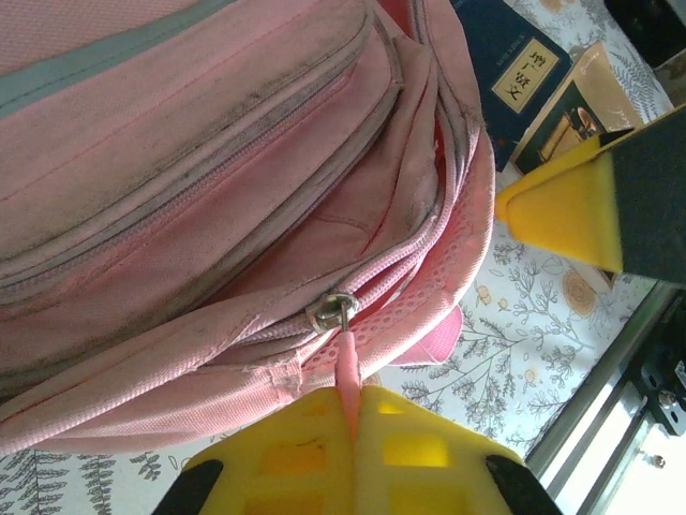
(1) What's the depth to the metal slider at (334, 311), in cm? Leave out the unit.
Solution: 12.4
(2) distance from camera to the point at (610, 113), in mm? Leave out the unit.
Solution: 416
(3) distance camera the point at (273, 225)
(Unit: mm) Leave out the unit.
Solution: 163
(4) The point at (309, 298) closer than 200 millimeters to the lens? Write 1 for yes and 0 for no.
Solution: 1
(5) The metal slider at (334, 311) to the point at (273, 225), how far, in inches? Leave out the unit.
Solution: 2.1
